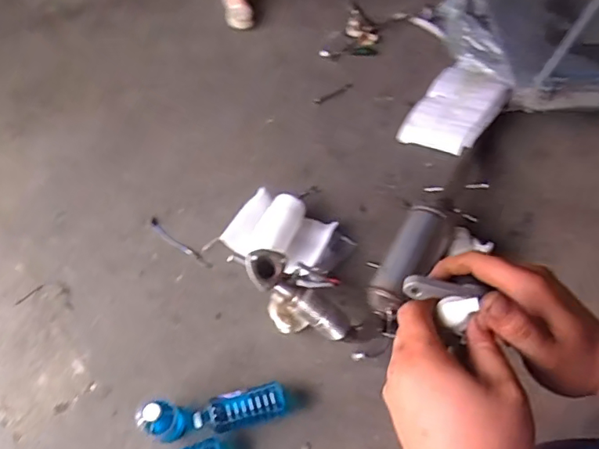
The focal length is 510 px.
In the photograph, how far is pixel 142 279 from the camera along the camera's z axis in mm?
1473

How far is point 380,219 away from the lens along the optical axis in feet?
5.60

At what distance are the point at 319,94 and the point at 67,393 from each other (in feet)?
4.44

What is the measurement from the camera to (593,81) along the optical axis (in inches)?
81.87

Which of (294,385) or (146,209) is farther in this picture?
(146,209)

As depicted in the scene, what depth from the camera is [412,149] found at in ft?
6.31

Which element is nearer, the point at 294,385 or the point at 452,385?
the point at 452,385

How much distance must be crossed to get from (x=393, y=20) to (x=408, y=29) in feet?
0.27

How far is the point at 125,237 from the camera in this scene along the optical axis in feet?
5.60

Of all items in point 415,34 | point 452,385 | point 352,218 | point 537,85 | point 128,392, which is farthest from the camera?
point 415,34

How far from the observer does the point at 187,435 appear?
1303mm

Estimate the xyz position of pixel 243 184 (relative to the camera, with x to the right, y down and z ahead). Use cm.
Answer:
(-19.0, -13.5, 172.2)

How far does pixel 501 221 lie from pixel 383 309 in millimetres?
542

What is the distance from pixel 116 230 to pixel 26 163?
402mm

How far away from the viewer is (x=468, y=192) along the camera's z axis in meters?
1.68

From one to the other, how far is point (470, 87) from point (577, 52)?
0.38m

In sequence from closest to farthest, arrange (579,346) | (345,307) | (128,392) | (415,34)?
(579,346) < (128,392) < (345,307) < (415,34)

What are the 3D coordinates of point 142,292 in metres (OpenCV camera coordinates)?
(-0.466, 0.203, 1.464)

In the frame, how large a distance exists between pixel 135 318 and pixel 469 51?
1779 mm

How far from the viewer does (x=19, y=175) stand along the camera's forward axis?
1.69 meters

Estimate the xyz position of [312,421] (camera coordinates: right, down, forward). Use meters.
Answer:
(0.032, 0.530, 1.369)

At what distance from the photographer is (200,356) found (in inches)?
55.20

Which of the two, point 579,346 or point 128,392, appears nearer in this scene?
point 579,346
